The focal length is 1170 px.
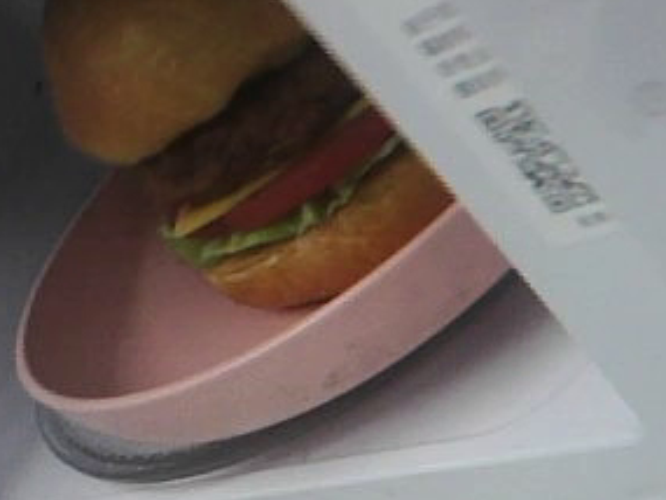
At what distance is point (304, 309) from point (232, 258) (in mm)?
23

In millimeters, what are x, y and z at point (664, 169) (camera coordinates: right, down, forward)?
(35, -9, 121)

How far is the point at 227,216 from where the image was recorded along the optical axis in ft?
0.96

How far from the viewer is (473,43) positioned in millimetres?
128

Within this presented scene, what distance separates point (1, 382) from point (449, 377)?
0.715 ft

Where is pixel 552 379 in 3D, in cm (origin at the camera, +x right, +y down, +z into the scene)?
(4.6, 2.7, 24.3)

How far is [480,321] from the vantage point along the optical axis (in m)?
0.28

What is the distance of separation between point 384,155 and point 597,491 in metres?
0.09

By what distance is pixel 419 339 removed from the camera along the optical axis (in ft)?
0.85

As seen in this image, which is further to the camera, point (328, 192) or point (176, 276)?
point (176, 276)

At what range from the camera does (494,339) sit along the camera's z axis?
0.874ft

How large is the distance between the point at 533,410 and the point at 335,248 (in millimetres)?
69

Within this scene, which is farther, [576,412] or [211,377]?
[211,377]

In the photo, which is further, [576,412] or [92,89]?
[92,89]

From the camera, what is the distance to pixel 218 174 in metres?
0.29

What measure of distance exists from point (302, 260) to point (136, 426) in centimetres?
5.6

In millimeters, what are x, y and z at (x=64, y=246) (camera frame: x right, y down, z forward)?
(-85, -1, 391)

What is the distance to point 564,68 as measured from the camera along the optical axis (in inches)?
4.59

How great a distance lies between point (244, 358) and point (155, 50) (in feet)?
0.24

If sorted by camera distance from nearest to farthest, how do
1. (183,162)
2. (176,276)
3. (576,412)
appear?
(576,412)
(183,162)
(176,276)

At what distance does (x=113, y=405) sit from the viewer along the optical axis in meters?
0.28

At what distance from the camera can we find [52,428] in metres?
0.36

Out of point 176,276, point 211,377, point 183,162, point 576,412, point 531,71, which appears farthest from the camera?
point 176,276
